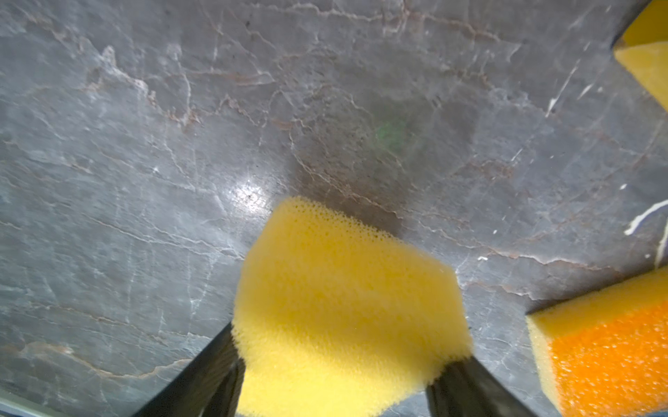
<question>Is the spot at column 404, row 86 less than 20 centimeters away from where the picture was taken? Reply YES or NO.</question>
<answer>YES</answer>
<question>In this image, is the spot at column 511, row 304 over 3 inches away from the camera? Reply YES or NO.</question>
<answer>YES</answer>
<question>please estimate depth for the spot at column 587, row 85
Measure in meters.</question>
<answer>Along the camera's viewing axis, the spot at column 587, row 85 is 0.090 meters out.</answer>
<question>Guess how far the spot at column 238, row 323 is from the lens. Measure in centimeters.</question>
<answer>The distance between the lens and the spot at column 238, row 323 is 8.1 centimeters.</answer>
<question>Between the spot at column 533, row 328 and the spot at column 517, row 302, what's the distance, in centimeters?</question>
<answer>distance from the spot at column 533, row 328 to the spot at column 517, row 302 is roughly 1.7 centimeters</answer>
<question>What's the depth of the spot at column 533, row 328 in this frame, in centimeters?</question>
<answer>Along the camera's viewing axis, the spot at column 533, row 328 is 12.8 centimeters out.</answer>
